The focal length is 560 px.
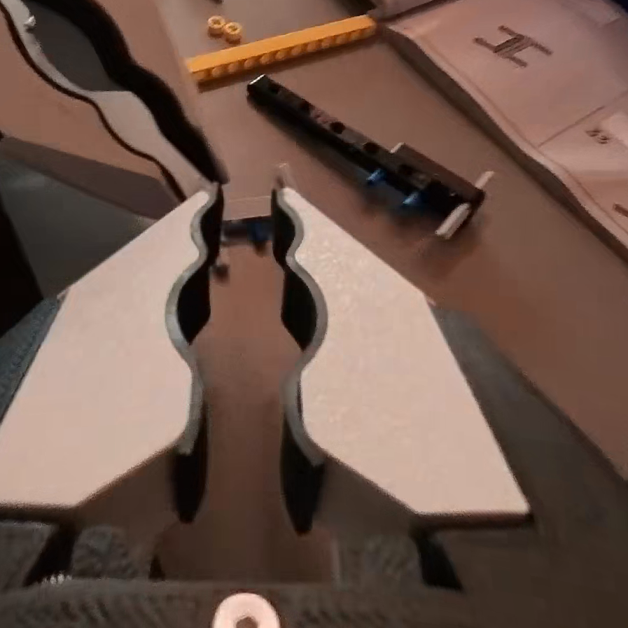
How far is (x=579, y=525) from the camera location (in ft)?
0.23

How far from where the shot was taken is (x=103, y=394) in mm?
76

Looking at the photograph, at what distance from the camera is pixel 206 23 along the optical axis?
23.9 centimetres

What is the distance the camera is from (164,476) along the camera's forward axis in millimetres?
70

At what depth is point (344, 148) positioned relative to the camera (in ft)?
0.70

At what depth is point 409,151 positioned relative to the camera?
0.21m

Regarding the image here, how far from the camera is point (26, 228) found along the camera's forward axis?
0.589ft

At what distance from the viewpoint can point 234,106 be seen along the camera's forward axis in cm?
22.3
